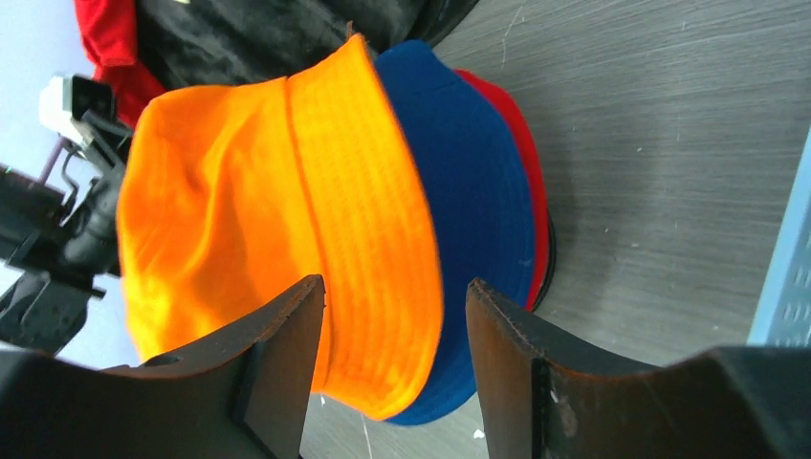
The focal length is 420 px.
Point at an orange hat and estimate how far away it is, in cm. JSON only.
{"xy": [274, 196], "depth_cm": 17.8}
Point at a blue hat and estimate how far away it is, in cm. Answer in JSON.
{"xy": [469, 163], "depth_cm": 21.3}
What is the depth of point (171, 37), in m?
0.408
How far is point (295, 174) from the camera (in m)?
0.177
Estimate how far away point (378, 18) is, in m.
0.404
